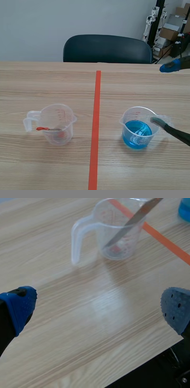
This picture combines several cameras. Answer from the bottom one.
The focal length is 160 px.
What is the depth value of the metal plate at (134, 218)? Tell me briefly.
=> Close to 24.1cm.
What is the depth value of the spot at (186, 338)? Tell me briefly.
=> Close to 9.0cm.
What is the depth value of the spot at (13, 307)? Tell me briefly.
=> Close to 8.6cm.
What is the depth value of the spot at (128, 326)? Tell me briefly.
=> Close to 25.0cm.
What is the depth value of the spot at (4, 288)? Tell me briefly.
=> Close to 30.4cm.
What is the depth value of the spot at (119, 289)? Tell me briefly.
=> Close to 28.9cm.
